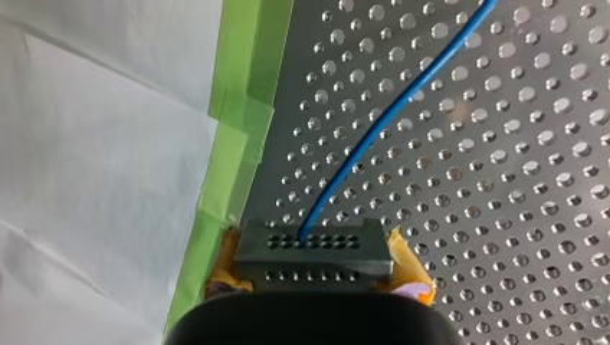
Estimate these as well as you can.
The z-distance from the camera to pixel (472, 42) is 25.5 cm.
The z-distance from the camera to pixel (570, 328) is 29.0 cm.
The z-distance from the camera to pixel (229, 256) is 12.4 cm.
The z-distance from the camera to pixel (334, 232) is 12.6 cm.
The z-distance from the camera to pixel (213, 207) is 36.0 cm.
The z-distance from the camera to pixel (423, 291) is 11.8 cm.
The z-distance from the camera to pixel (179, 203) is 37.5 cm.
In the real scene, pixel (334, 232) and pixel (179, 203) are separated by 27.6 cm, point to point.
